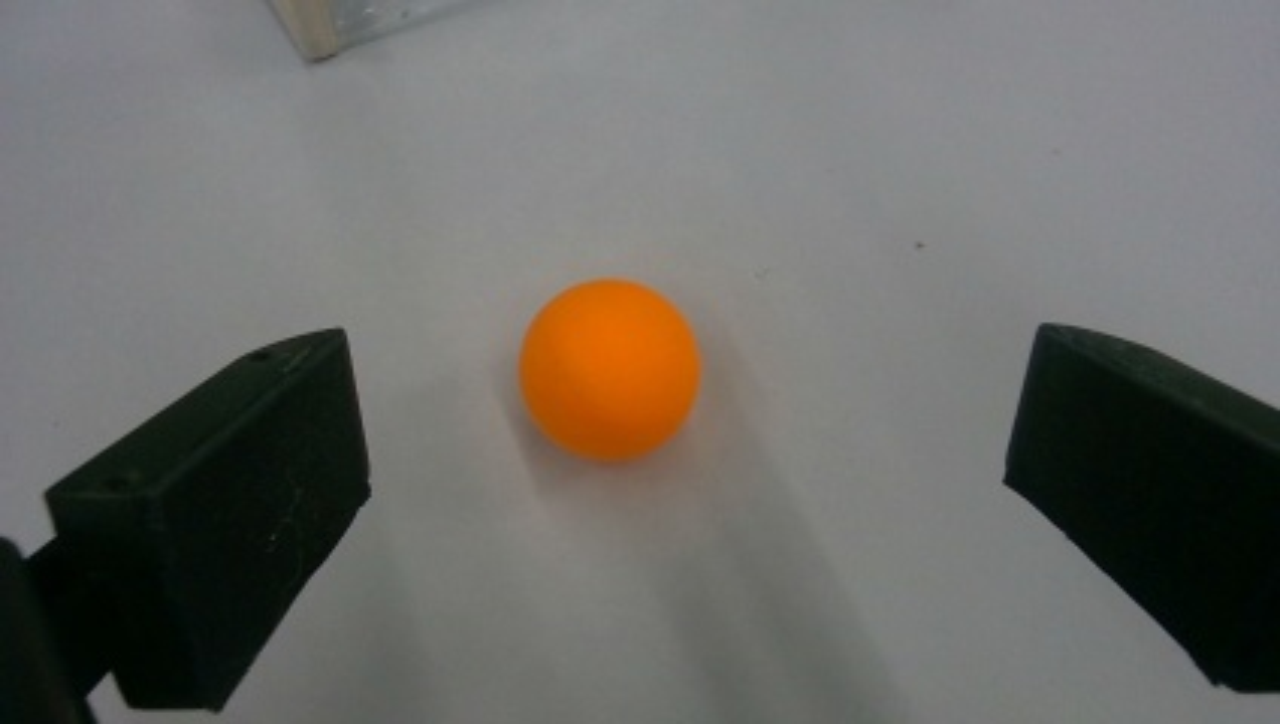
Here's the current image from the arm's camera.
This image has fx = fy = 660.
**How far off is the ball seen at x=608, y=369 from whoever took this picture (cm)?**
13.5 cm.

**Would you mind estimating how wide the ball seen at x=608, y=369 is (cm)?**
3.9 cm.

